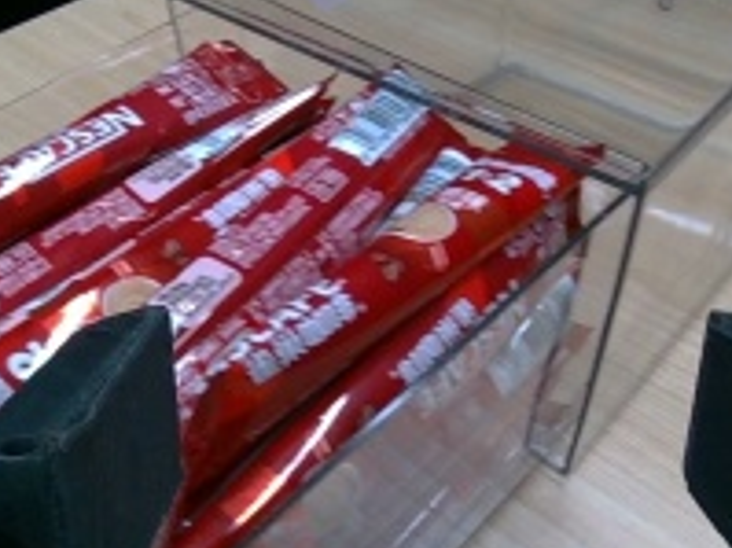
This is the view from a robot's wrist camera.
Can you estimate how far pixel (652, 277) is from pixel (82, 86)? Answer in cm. 16.7 cm
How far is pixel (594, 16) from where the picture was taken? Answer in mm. 364 mm
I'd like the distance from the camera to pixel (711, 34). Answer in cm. 32.8 cm
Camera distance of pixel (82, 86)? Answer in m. 0.233 m
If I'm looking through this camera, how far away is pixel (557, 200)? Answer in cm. 18.2 cm
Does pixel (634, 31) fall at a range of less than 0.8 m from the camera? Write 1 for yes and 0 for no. 1
